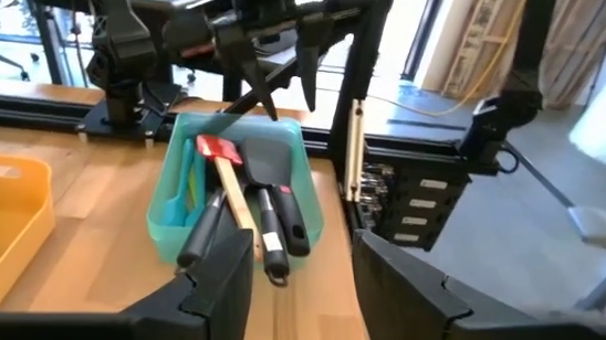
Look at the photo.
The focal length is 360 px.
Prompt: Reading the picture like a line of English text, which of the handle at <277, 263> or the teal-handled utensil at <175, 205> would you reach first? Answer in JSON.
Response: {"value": "the teal-handled utensil"}

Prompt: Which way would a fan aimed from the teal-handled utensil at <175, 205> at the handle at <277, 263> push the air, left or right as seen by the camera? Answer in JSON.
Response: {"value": "right"}

